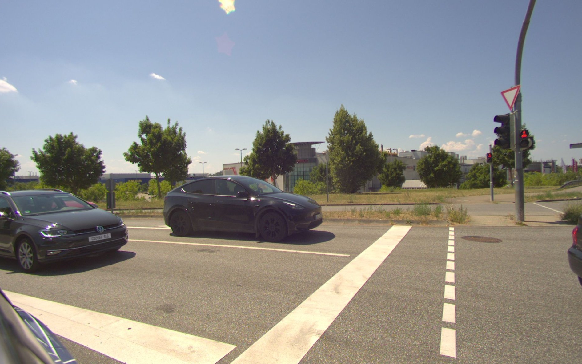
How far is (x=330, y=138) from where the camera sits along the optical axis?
30781 millimetres

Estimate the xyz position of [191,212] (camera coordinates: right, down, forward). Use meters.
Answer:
(-2.70, 0.79, 8.29)

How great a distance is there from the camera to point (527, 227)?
889 centimetres

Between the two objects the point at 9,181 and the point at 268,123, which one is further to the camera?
the point at 9,181

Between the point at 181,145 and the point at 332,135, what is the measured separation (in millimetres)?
15236

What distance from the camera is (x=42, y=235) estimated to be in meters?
5.53

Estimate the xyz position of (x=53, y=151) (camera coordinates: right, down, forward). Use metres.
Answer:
(-27.66, -3.46, 35.37)

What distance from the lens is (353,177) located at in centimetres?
2869

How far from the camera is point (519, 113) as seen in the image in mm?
10081

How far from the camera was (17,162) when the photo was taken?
1526 inches

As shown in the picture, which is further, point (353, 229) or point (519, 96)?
point (519, 96)

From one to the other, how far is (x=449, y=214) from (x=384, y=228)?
11.8ft

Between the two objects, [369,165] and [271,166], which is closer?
[369,165]

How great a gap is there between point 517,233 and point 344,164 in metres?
20.0

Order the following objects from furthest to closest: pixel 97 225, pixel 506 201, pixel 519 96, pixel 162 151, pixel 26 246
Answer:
pixel 162 151 > pixel 506 201 > pixel 519 96 > pixel 97 225 > pixel 26 246

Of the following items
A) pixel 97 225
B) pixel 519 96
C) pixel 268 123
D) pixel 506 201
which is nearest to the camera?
pixel 97 225

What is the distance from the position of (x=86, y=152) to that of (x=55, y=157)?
2991 mm

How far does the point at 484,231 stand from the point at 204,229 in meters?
7.58

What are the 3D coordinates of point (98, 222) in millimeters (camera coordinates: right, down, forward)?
(-3969, 807, 6305)

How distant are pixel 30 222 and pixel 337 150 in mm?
24926

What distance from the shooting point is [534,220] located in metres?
10.3

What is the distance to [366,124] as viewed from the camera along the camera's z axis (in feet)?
93.8

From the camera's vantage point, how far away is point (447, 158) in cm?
4092
